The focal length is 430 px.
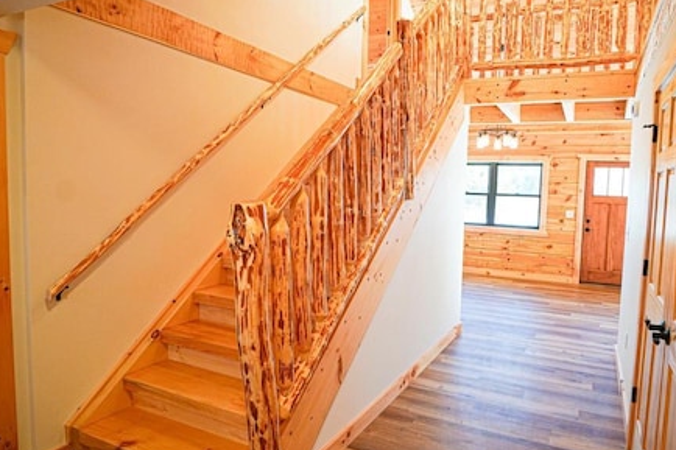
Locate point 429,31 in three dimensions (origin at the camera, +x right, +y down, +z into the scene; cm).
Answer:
(64, -132, 287)

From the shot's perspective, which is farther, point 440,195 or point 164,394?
point 440,195

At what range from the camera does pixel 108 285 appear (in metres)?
2.55

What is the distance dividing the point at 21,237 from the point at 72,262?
0.24 meters

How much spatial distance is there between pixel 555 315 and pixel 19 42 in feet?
17.8

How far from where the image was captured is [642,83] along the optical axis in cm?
280

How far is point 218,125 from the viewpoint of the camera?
122 inches

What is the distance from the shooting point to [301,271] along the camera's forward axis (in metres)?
1.91

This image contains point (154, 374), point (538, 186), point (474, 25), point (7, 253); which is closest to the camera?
point (7, 253)

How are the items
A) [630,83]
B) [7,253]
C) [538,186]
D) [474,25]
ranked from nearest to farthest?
[7,253] < [630,83] < [474,25] < [538,186]

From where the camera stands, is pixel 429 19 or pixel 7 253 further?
pixel 429 19

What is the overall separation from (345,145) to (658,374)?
1.74 m

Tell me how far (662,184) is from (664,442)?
3.75 ft

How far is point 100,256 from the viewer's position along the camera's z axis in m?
2.47

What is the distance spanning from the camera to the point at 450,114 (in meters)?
3.52

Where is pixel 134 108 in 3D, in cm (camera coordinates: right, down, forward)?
(-111, -66, 261)

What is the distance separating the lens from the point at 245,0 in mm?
3259

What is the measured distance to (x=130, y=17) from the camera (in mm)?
2547

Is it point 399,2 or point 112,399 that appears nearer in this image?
point 112,399

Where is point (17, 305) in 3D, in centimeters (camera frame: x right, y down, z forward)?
(-146, 38, 225)

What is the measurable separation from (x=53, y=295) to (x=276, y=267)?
1.27m

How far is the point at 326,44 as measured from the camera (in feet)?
13.0

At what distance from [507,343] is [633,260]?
168 centimetres
